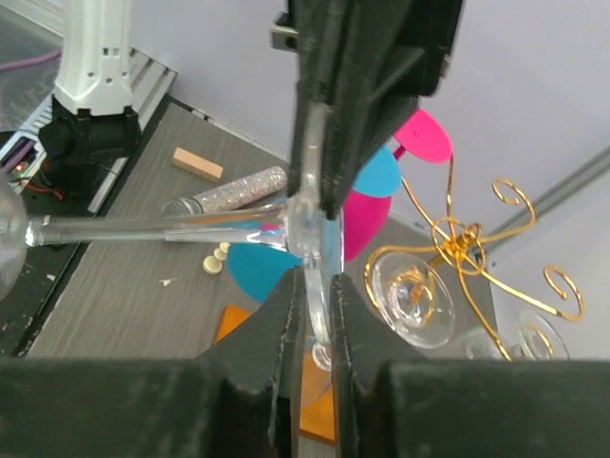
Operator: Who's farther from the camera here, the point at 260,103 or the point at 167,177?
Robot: point at 260,103
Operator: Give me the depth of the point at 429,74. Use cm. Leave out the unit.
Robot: 19.2
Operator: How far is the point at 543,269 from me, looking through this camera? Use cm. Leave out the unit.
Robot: 88.7
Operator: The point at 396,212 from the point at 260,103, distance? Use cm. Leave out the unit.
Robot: 36.8
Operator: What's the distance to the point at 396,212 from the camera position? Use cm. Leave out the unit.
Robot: 101.6
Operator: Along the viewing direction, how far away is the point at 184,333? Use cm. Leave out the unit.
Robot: 58.2
